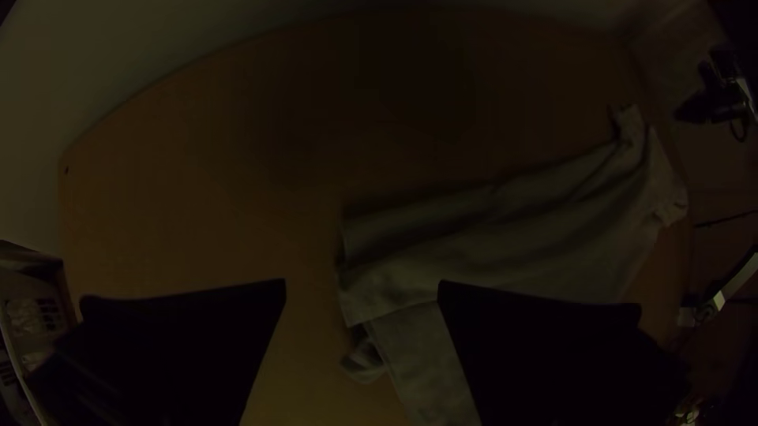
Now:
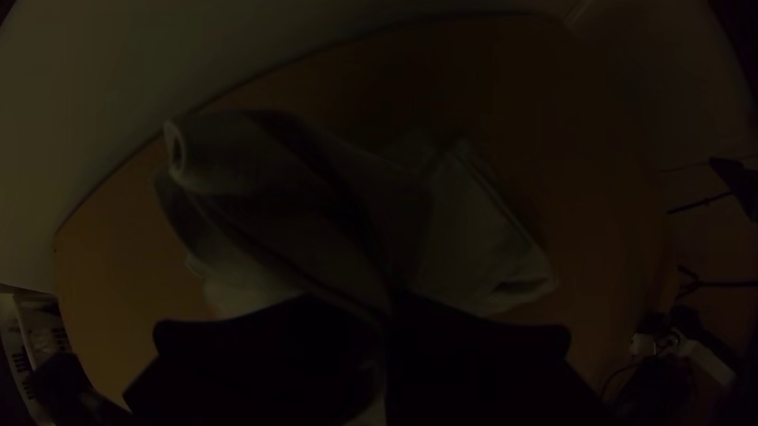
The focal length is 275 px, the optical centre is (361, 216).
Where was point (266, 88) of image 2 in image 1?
[491, 19]
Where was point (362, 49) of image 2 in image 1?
[547, 24]
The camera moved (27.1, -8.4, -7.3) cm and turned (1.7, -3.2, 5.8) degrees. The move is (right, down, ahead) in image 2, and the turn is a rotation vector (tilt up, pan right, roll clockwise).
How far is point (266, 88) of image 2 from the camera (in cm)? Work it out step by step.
Match in image 1: (491, 19)
Lens distortion: too large to triangulate
Estimated depth ~ 31.3 cm
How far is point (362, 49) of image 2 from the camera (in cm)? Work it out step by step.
Match in image 1: (547, 24)
Lens distortion: too large to triangulate
Estimated depth ~ 33.2 cm
